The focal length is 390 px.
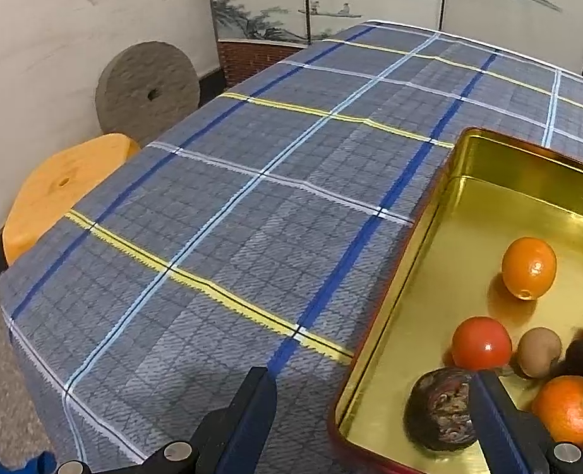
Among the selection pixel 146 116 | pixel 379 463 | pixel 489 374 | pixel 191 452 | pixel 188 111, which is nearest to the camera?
pixel 191 452

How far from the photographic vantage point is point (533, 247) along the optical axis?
19.2 centimetres

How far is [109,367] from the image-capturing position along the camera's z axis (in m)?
0.209

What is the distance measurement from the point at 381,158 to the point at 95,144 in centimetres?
67.4

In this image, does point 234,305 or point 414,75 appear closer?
point 234,305

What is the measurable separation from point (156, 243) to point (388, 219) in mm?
170

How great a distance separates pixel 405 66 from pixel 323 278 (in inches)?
14.03

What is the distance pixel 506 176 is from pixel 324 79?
259mm

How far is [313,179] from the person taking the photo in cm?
30.2

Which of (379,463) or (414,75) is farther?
(414,75)

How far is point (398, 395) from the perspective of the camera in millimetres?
177

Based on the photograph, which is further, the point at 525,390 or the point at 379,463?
the point at 525,390

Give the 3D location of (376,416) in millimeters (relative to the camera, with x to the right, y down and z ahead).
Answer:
(39, 87, 171)

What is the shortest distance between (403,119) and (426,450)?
0.985 feet

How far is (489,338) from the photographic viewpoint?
16.3cm

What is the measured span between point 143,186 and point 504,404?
32.3 cm

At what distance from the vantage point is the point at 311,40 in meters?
1.341

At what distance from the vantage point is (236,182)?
1.033 feet

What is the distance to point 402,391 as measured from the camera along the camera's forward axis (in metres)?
0.178

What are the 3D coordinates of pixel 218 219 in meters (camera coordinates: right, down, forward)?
(-0.054, -0.013, 0.286)

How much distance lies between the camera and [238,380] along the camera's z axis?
197mm

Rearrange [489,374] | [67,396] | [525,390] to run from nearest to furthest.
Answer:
[489,374], [525,390], [67,396]

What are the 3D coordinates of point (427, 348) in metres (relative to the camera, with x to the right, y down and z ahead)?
(0.072, 0.060, 0.193)
